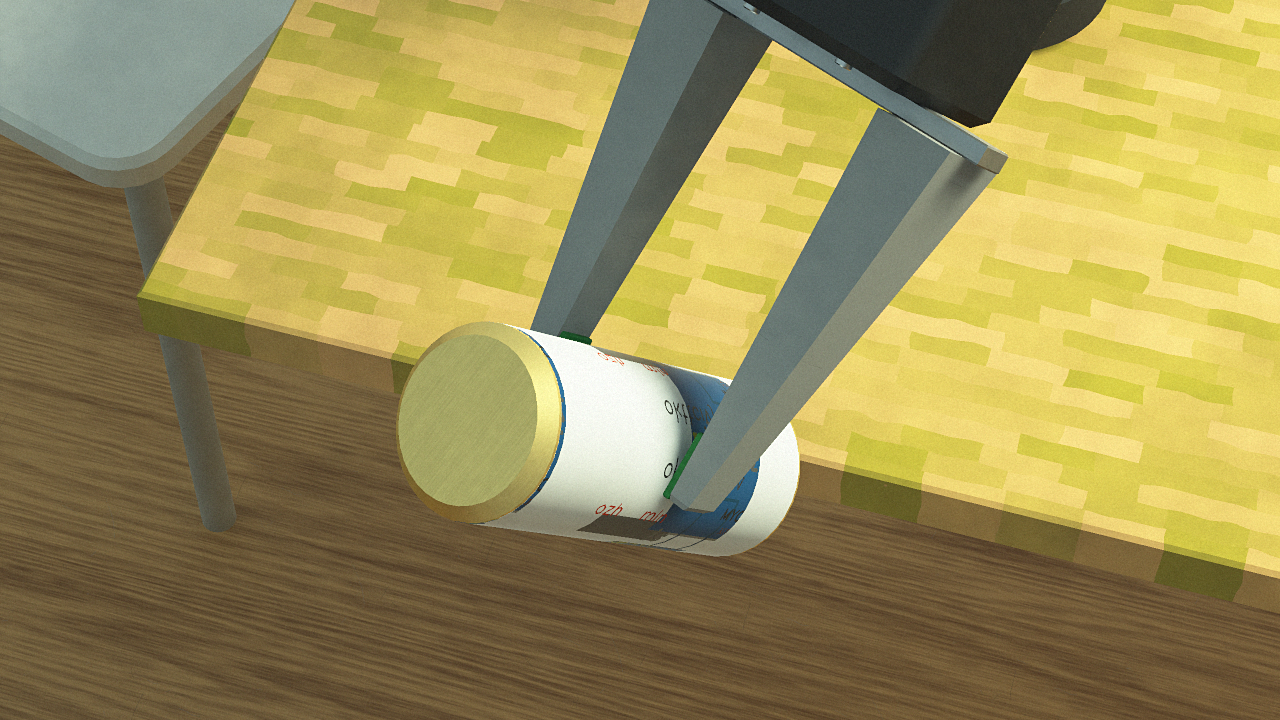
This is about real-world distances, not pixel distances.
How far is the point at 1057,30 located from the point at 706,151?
0.176 m

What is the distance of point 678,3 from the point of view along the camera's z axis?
709mm

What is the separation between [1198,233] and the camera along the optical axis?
1130mm

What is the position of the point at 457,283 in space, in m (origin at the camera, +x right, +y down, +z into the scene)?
(-0.079, -0.033, 1.110)

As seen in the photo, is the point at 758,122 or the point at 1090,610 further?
the point at 1090,610

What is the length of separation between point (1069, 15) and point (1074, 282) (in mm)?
144

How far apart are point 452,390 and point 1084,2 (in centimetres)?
60.0

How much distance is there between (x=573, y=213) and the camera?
72.5 cm

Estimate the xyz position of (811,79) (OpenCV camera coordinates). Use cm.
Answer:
(8.0, -13.0, 118.4)

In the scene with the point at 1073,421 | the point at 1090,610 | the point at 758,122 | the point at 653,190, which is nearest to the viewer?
the point at 653,190

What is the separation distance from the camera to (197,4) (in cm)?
180.9

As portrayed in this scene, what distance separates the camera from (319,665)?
2014 millimetres

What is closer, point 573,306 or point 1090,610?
point 573,306

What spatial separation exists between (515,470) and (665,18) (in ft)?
0.466

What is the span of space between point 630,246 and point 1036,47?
51.2cm

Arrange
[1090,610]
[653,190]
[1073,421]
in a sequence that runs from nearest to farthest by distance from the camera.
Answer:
[653,190], [1073,421], [1090,610]

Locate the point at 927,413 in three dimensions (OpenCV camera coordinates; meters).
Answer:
(0.120, 0.022, 1.069)

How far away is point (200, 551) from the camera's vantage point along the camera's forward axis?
2077mm

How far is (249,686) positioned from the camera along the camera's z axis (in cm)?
200.2

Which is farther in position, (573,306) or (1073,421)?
(1073,421)

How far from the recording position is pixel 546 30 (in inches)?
47.32

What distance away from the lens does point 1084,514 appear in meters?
1.039

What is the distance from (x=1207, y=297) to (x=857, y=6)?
48.9 cm
